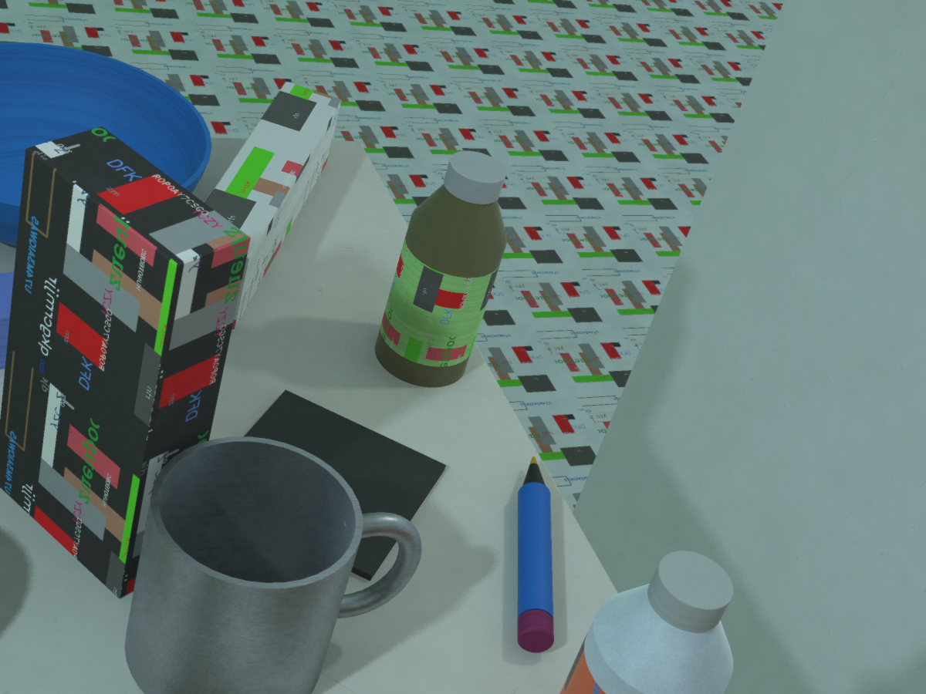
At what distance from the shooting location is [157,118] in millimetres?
903

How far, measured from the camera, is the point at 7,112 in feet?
2.942

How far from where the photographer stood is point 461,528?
2.447 ft

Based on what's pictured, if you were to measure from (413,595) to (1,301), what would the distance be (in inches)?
9.77

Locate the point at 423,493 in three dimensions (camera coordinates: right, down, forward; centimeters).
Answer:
(-2.0, 7.3, 75.3)

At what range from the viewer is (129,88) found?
0.908m

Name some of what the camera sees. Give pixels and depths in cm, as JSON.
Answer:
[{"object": "bottle", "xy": [444, 275], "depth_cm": 78.2}, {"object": "box", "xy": [110, 342], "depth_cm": 59.3}]

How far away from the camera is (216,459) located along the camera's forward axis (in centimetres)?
62.8

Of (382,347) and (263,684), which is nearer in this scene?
(263,684)

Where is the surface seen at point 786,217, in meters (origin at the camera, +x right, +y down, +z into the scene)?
(0.235, -0.095, 1.097)

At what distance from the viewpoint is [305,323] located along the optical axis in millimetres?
844

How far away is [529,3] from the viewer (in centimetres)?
323.3

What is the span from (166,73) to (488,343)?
0.817 metres

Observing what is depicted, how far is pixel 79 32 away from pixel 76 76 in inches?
71.94

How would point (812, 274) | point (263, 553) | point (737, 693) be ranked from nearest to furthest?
point (263, 553) → point (812, 274) → point (737, 693)

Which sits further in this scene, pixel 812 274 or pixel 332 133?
pixel 812 274

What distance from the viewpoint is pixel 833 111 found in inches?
41.20

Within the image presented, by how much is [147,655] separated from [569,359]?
166.2 cm
